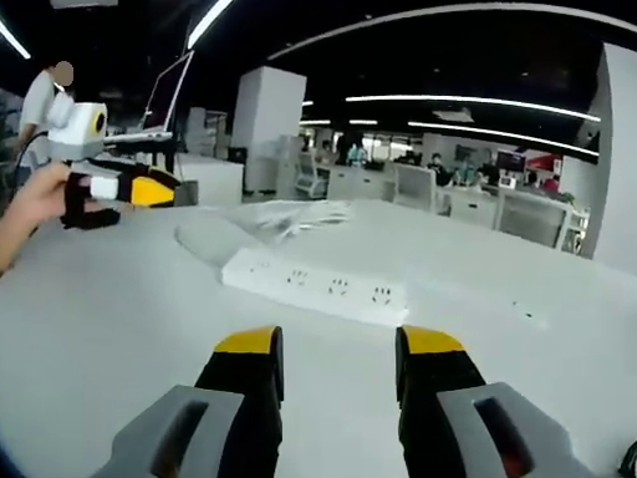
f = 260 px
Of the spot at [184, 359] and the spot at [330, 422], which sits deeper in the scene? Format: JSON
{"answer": "spot at [184, 359]"}
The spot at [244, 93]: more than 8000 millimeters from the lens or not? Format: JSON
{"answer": false}
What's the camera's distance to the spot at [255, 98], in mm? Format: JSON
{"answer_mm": 4361}
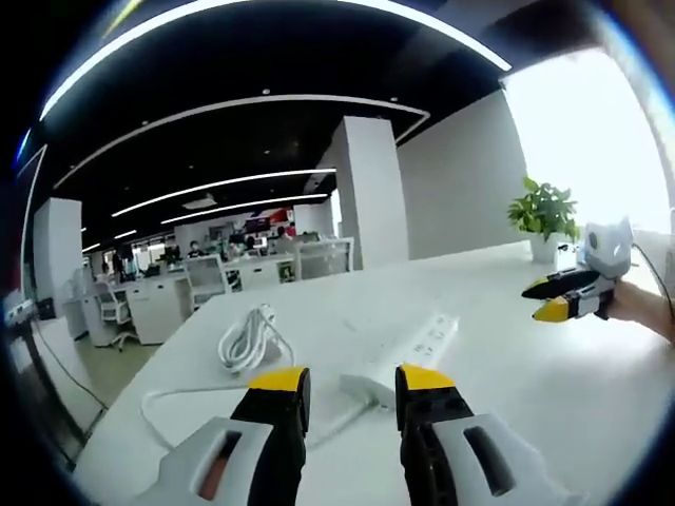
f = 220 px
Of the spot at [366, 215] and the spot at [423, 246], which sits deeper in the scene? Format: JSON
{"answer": "spot at [423, 246]"}
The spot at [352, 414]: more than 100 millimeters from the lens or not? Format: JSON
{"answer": true}
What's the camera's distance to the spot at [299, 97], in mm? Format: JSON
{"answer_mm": 2115}
